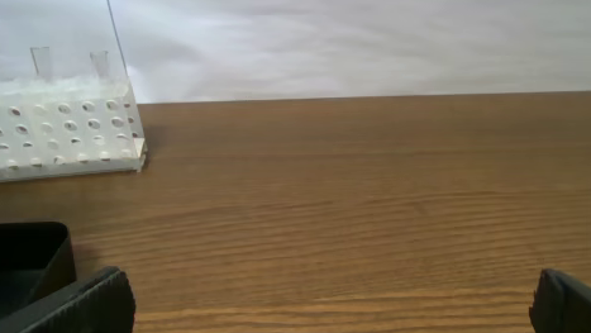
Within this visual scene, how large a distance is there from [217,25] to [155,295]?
1.261 feet

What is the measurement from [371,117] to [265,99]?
0.544 ft

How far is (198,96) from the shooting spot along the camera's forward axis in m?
0.63

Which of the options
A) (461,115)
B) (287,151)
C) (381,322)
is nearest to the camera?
(381,322)

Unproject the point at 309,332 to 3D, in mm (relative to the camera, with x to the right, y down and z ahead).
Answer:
(10, 116, 288)

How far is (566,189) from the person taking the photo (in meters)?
0.42

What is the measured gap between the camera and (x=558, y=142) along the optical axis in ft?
1.65

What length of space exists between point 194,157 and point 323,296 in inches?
9.98

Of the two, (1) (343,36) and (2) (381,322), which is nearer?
(2) (381,322)

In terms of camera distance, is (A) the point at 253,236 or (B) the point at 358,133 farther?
(B) the point at 358,133

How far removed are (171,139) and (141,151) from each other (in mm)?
66

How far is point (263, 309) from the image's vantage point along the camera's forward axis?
1.003 feet

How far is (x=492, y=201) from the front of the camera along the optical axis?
0.40 m

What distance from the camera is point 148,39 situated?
58.3 centimetres

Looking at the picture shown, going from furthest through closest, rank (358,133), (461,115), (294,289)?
(461,115), (358,133), (294,289)

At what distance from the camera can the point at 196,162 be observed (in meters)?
0.48

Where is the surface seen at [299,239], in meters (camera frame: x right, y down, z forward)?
(0.004, 0.065, 0.368)

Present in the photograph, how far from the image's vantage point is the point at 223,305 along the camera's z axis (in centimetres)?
31.1

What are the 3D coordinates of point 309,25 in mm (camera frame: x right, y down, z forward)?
(20, -196, 578)

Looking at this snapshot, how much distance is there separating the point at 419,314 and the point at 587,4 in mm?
554

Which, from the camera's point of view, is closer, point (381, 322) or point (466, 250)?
point (381, 322)

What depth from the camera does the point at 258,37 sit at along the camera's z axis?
0.58m

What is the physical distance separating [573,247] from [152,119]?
1.704 ft
